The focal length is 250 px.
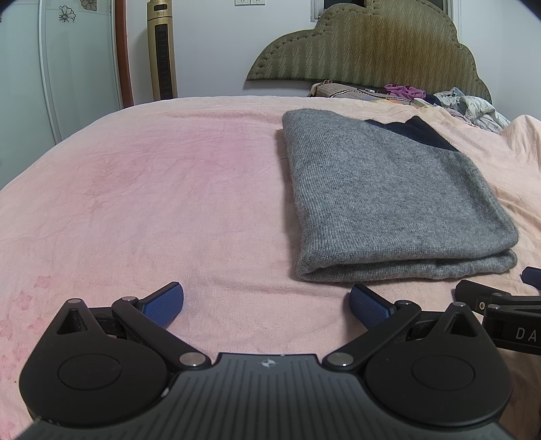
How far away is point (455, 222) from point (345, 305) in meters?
0.13

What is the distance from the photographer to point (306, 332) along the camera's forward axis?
13.7 centimetres

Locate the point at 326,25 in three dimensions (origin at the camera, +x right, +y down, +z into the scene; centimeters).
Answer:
(32.8, -114.5, 107.0)

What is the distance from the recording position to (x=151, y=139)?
0.36 metres

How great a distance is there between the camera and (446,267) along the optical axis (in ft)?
0.52

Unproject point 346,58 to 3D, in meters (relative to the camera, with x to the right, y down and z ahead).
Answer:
(0.459, -0.995, 1.196)

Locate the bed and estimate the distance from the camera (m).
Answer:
[169,203], 0.230 m

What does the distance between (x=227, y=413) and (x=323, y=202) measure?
16.3cm

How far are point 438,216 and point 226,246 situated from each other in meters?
0.18

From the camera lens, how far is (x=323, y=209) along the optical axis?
0.18 m

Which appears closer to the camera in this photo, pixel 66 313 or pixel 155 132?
pixel 66 313

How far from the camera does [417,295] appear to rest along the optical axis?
0.15m

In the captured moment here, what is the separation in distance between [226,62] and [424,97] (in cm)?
119.6

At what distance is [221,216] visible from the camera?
216mm

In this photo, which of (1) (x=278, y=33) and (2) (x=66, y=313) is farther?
(1) (x=278, y=33)

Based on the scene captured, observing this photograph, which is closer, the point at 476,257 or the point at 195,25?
the point at 476,257

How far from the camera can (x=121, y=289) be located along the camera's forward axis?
153 mm

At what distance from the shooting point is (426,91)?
1.33 meters
